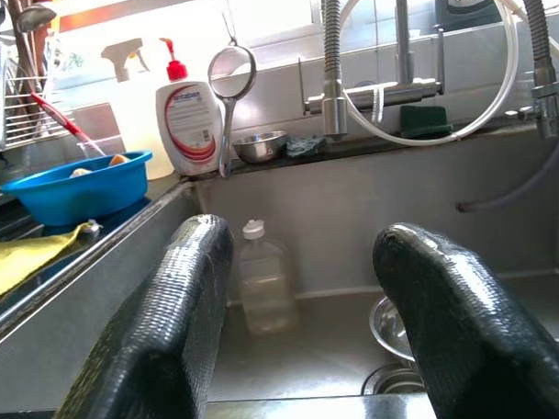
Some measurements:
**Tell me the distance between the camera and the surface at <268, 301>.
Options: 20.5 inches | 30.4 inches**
20.5 inches

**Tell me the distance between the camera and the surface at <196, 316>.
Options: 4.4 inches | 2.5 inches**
2.5 inches

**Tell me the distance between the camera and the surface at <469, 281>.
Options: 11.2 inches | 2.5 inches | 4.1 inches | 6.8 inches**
2.5 inches

